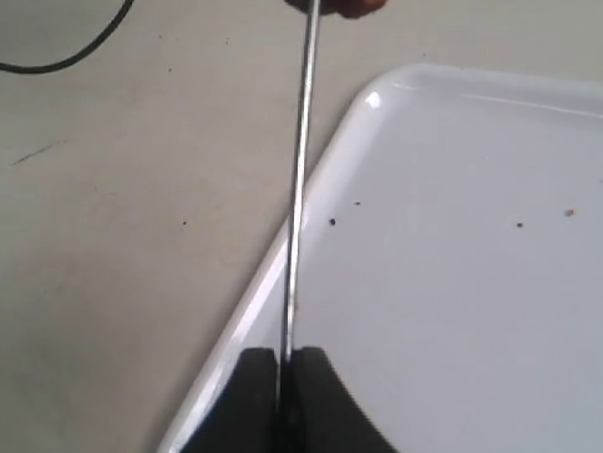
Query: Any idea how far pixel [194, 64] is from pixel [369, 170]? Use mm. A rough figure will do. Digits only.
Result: 186
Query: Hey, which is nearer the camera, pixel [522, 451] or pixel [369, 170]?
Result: pixel [522, 451]
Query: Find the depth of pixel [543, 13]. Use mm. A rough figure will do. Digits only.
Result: 315
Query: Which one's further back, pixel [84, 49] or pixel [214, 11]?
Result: pixel [84, 49]
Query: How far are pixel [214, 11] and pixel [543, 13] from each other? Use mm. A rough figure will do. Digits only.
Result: 241
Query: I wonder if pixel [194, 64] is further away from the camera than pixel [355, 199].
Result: Yes
